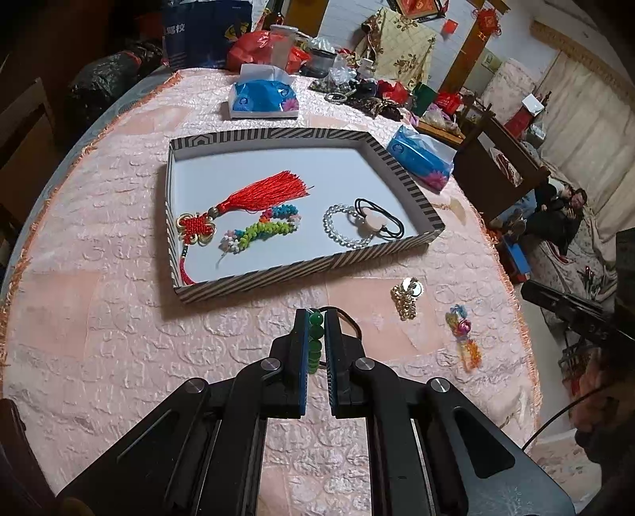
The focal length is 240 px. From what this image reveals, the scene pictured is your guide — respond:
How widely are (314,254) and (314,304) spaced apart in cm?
5.8

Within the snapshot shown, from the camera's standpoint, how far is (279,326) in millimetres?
216

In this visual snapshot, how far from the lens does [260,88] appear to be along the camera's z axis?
36.7 cm

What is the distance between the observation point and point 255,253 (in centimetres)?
24.8

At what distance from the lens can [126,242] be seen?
213 mm

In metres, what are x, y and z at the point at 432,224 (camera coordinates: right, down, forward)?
(0.169, -0.052, 0.318)

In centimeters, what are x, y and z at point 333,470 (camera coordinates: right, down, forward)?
(1.7, 18.2, 15.3)

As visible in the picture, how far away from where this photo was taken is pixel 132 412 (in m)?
0.134

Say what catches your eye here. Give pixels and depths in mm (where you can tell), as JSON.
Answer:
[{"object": "multicoloured bracelet", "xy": [462, 337]}, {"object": "green bead bracelet", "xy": [315, 329]}, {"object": "striped tray", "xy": [301, 270], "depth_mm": 228}]

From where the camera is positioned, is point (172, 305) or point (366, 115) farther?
point (366, 115)

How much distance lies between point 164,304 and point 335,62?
0.759 metres

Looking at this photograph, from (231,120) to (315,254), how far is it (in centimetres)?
31.8

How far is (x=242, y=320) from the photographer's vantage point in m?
0.210

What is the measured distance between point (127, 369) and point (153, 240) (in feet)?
0.454

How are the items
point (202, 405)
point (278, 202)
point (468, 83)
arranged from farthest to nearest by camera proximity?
point (468, 83), point (278, 202), point (202, 405)

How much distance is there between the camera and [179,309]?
19.8 cm

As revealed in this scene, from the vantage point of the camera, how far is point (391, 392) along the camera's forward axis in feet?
0.211

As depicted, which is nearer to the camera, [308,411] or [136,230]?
[308,411]
